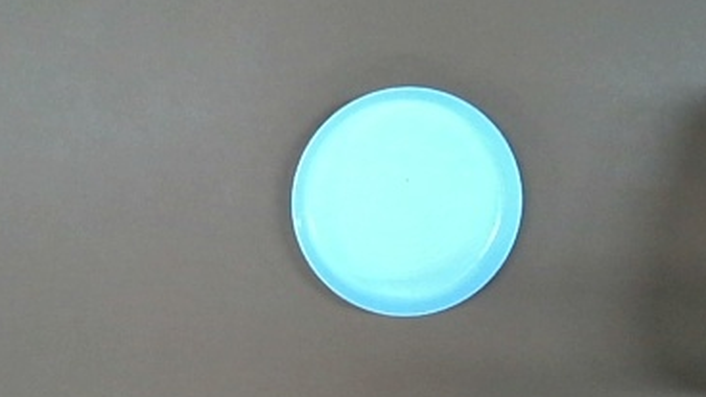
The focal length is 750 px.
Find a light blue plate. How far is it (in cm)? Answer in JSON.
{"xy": [407, 202], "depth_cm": 61.6}
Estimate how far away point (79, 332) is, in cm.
65.5
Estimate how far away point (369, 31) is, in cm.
60.5
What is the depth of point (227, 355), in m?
0.65
